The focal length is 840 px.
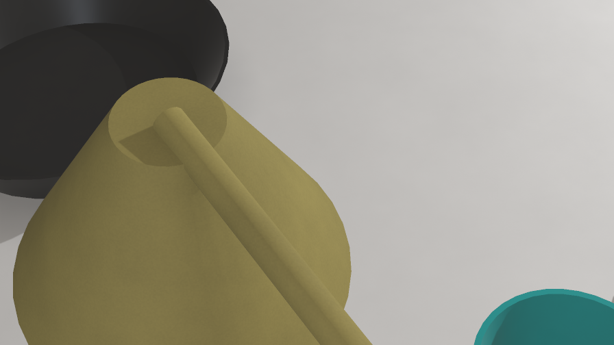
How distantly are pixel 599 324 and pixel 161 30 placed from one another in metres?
0.420

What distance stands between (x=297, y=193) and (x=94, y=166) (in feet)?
0.263

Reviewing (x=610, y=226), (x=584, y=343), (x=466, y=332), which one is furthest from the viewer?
(x=610, y=226)

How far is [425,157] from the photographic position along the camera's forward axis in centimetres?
58.6

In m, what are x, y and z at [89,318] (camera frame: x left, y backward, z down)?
(0.079, -0.305, 0.053)

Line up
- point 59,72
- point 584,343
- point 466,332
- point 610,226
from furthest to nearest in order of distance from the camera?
point 59,72, point 610,226, point 466,332, point 584,343

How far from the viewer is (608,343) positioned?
40.4 centimetres

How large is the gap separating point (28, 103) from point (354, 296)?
11.55 inches

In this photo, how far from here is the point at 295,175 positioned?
0.336 meters

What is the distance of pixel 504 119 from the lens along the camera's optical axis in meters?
0.610

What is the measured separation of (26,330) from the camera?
33.2cm

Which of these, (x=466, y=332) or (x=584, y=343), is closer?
(x=584, y=343)

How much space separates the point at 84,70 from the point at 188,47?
0.082 metres

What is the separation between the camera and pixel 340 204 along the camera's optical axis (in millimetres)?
559

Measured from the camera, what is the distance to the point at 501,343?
40.9 cm

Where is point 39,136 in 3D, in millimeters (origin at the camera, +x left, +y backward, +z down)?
(191, -604, -26)

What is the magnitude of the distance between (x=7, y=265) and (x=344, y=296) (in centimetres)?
27.3

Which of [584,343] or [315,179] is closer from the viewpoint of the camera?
[584,343]

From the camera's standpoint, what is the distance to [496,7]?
0.702 m

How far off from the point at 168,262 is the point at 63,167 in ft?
1.046

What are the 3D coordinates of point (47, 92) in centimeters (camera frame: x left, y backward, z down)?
(19.5, -63.6, -6.1)

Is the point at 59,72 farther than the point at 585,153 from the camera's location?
Yes

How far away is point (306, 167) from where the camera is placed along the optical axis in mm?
582
